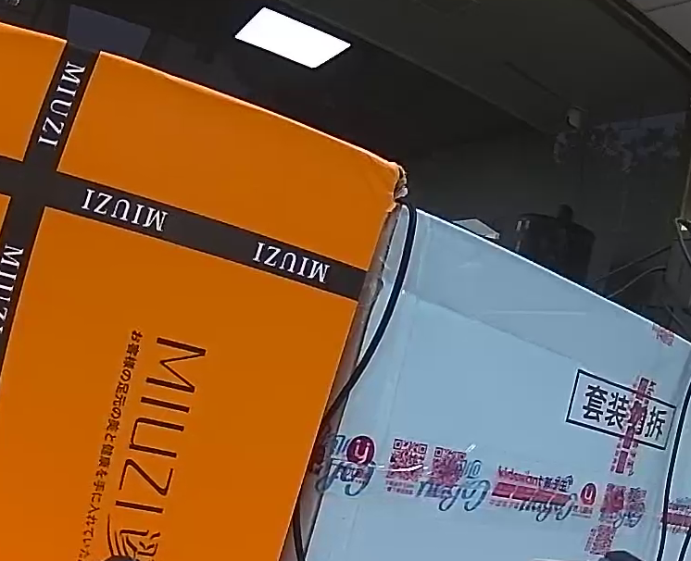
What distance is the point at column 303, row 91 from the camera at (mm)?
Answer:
Maybe 3270 millimeters.
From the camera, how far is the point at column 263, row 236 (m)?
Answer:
Around 0.315 meters.
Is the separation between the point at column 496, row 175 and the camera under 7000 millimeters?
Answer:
yes
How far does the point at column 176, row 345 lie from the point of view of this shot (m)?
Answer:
Estimated at 0.302 meters.
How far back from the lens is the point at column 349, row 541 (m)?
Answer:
That's 0.371 meters.
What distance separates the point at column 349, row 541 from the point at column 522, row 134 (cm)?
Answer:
They're about 371.2 centimeters apart.
